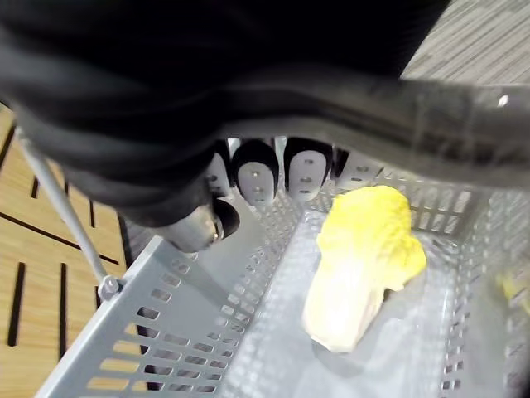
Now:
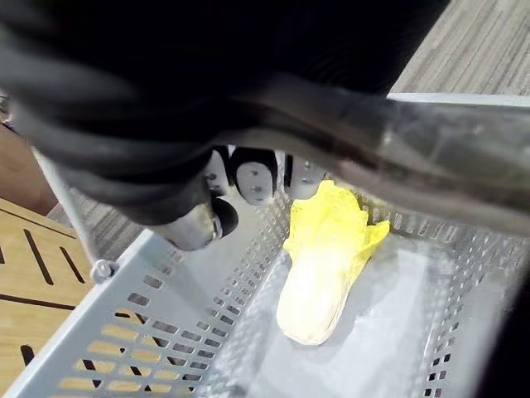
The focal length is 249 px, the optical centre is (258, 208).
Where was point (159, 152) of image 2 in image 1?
on the gripper
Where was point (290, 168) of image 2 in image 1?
on the gripper
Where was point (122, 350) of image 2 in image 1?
out of view
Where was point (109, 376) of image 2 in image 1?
out of view
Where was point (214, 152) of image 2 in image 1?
on the gripper
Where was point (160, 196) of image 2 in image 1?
on the gripper
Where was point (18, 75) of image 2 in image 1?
on the gripper
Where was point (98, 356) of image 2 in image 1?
out of view
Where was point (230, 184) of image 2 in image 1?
on the gripper
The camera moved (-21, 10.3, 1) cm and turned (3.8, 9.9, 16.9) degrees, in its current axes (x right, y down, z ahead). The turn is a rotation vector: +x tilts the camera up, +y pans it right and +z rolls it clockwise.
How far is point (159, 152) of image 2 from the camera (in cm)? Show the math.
Match in image 1: it moves with the camera, so can't triangulate
Estimated depth ~ 6.0 cm
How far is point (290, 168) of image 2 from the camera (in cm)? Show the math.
Match in image 1: it moves with the camera, so can't triangulate
Estimated depth ~ 9.3 cm
